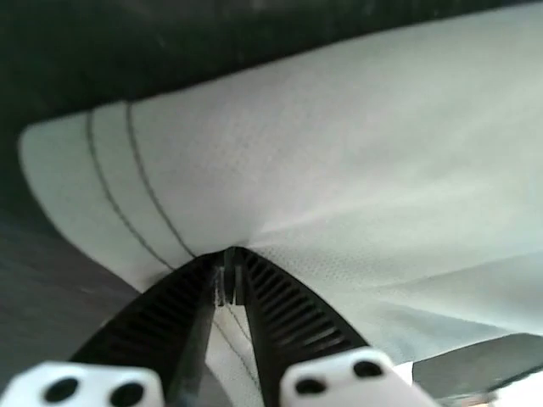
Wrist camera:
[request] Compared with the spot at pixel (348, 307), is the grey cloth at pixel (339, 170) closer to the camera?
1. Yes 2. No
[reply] 1. Yes
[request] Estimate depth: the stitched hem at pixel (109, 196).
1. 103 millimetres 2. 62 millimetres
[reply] 1. 103 millimetres
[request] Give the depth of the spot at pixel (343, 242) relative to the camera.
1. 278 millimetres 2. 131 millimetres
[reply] 2. 131 millimetres
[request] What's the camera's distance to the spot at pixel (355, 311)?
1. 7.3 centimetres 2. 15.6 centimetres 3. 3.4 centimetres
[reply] 2. 15.6 centimetres
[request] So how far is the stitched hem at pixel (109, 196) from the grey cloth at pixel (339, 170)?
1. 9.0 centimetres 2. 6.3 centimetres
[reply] 2. 6.3 centimetres
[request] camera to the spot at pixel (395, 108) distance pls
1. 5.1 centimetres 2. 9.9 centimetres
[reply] 2. 9.9 centimetres
